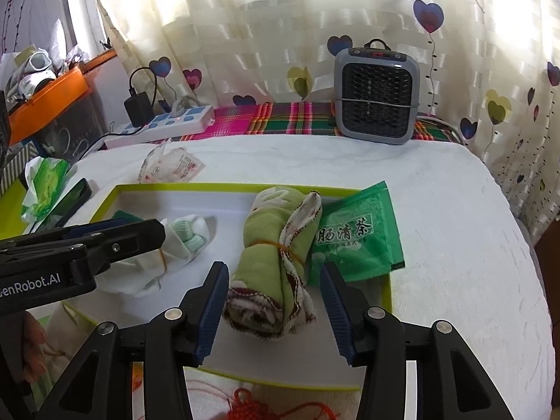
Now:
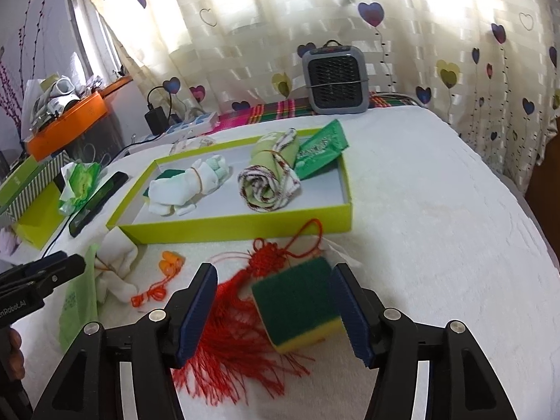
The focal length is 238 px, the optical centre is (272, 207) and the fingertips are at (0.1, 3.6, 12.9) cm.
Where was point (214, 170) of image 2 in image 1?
[185, 242]
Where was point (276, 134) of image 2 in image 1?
[289, 194]
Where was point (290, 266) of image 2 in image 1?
out of view
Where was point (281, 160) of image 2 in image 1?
[291, 269]
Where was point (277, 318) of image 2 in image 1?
out of view
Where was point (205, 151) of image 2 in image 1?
[180, 188]
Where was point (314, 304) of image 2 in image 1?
out of view
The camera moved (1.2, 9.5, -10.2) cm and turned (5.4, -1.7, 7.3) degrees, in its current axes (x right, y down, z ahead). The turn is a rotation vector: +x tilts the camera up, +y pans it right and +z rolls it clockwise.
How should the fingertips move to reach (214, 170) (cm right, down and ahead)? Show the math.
In image 1: (185, 242)
Lens distortion: small
With the camera's turn undone = (185, 242) rotated by (-5.4, 1.7, -7.3) degrees = (198, 275)
Parallax in y = 275 - 170 = 105 px
Pixels from centre = 275 - 207 = 68 px
Depth = (focal length * move down - pixels from centre * move ahead) / parallax = (238 * 9.5 - 68 * (-10.2)) / 105 = (2261 - (-693.6)) / 105 = 2954.6 / 105 = 28.1 cm
Right of the camera ~ -7.0 cm
Down from the camera ~ -4.5 cm
From the fingertips = (right, down, depth) - fingertips = (-7.0, -4.5, 28.1) - (0.1, 3.6, 12.9) = (-7.1, -8.1, 15.2) cm
If I closed now, would that point be between the fingertips? no
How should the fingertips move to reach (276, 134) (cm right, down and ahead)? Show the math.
In image 1: (289, 194)
Lens distortion: small
With the camera's turn undone = (289, 194) rotated by (-5.4, 1.7, -7.3) degrees = (296, 214)
Parallax in y = 214 - 134 = 80 px
Pixels from centre = 214 - 207 = 7 px
Depth = (focal length * move down - pixels from centre * move ahead) / parallax = (238 * 9.5 - 7 * (-10.2)) / 80 = (2261 - (-71.4)) / 80 = 2332.4 / 80 = 29.2 cm
Right of the camera ~ 0.6 cm
Down from the camera ~ -9.3 cm
From the fingertips = (right, down, depth) - fingertips = (0.6, -9.3, 29.2) - (0.1, 3.6, 12.9) = (0.5, -12.9, 16.3) cm
If I closed now, would that point be between the fingertips? no
